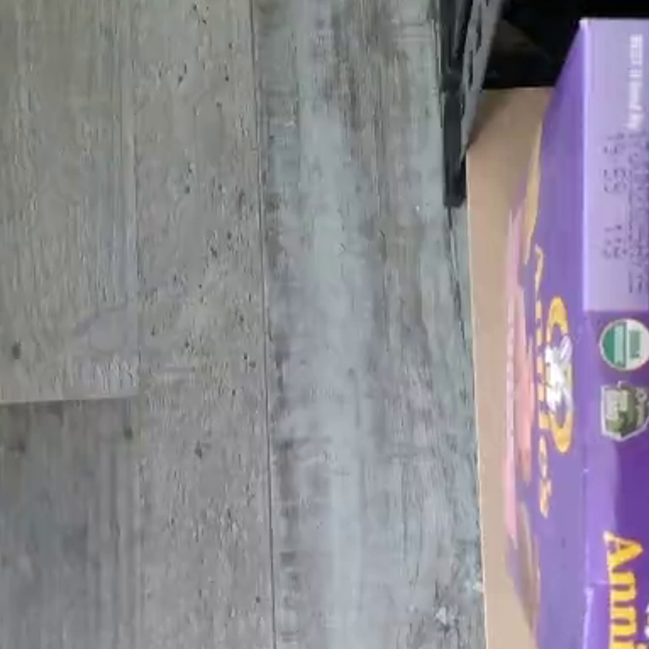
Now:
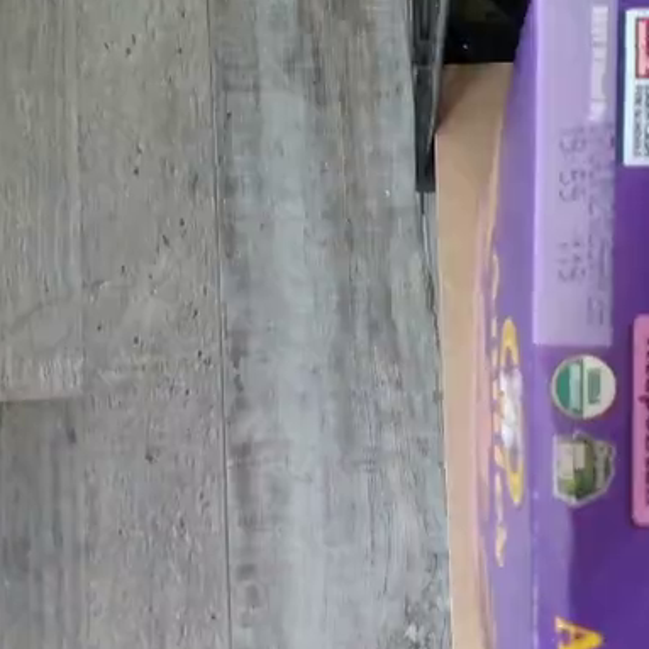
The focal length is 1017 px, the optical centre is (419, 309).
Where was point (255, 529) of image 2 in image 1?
[296, 519]
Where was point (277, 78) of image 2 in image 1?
[315, 104]
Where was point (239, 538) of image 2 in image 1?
[282, 527]
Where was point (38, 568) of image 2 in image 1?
[95, 555]
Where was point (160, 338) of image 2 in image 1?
[208, 342]
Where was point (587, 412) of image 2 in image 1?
[629, 365]
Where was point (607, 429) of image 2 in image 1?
[646, 379]
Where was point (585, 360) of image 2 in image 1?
[627, 322]
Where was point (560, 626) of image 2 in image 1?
[607, 538]
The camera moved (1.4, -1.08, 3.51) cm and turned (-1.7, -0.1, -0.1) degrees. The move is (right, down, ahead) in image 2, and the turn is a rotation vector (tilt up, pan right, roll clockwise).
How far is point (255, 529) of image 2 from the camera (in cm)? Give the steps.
Same point in image 1: (296, 519)
Lens distortion: small
Corrected for the turn = (296, 519) rotated by (1.7, 0.1, 0.1) degrees = (298, 487)
Shift in x = 298 - 255 = 43 px
Pixels from centre = 298 - 419 = -121 px
Depth = (focal length * move right - pixels from centre * move ahead) / shift = (1017 * 1.4 - (-121) * 3.51) / 43 = (1423.8 - (-424.71)) / 43 = 1848.51 / 43 = 43.0 cm
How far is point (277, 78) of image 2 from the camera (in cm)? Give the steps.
Same point in image 1: (315, 104)
Lens distortion: small
Corrected for the turn = (315, 104) rotated by (1.7, 0.1, 0.1) degrees = (317, 72)
Shift in x = 317 - 277 = 40 px
Pixels from centre = 317 - 419 = -102 px
Depth = (focal length * move right - pixels from centre * move ahead) / shift = (1017 * 1.4 - (-102) * 3.51) / 40 = (1423.8 - (-358.02)) / 40 = 1781.82 / 40 = 44.5 cm
